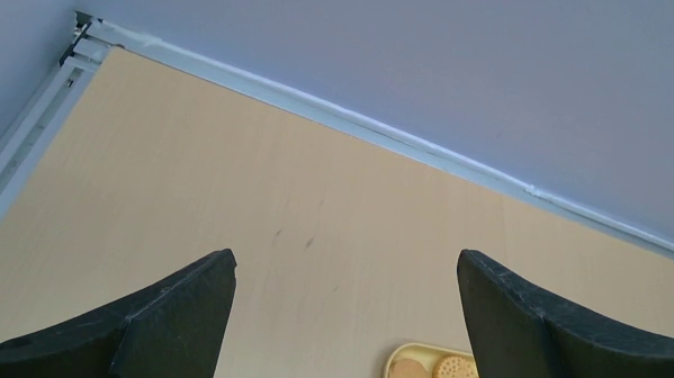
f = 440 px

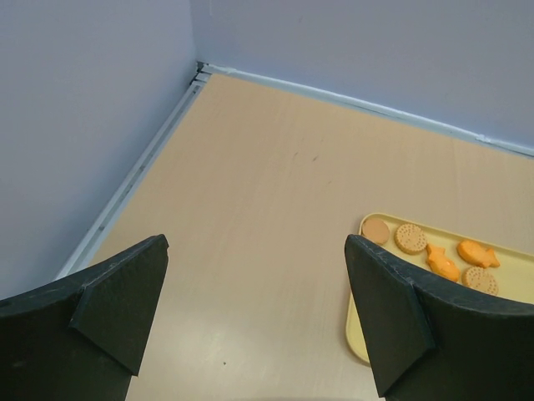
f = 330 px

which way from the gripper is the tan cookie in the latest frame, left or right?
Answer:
right
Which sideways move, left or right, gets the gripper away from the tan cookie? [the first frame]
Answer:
left
